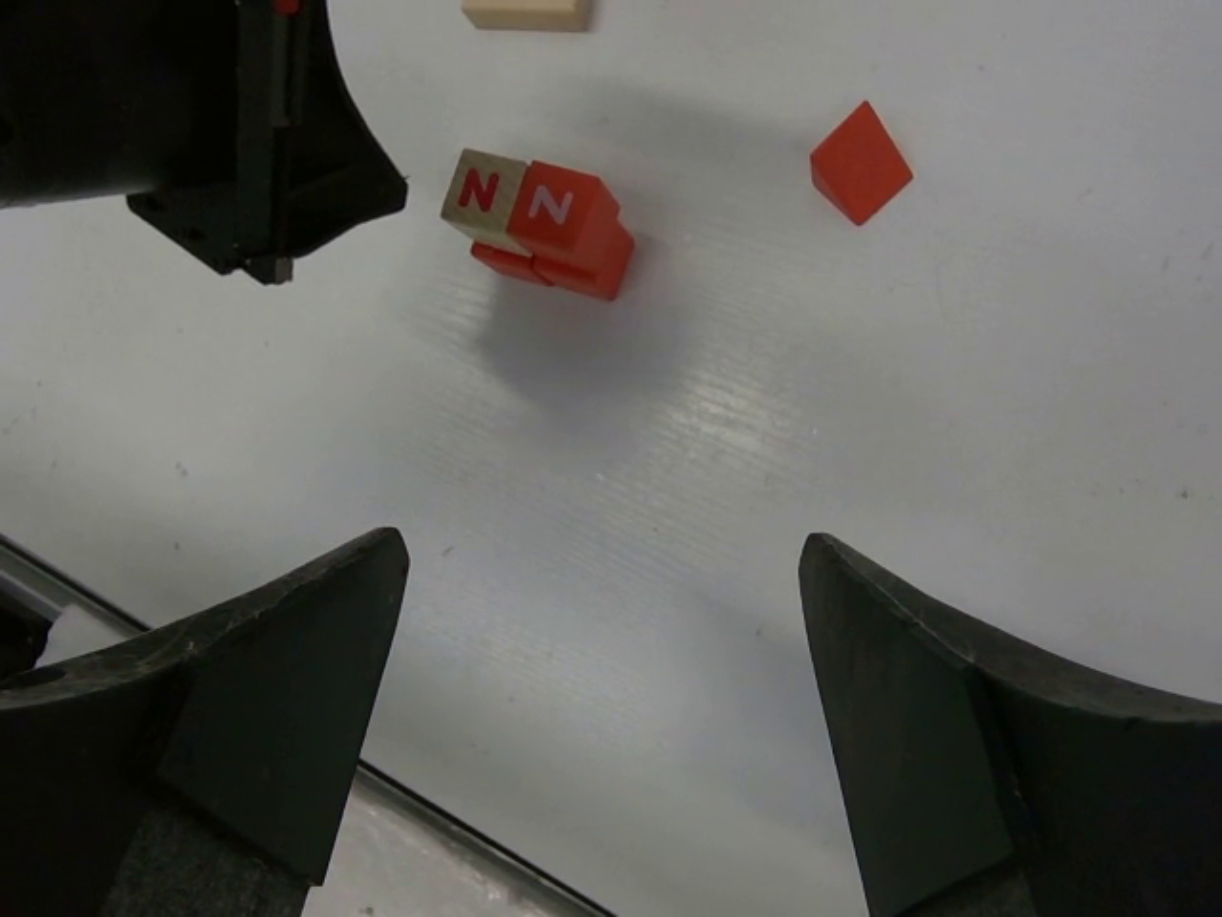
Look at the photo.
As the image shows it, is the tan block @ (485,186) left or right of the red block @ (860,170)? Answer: Left
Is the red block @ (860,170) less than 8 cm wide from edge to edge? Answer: Yes
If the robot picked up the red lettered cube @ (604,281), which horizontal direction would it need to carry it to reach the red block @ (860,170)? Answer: Right
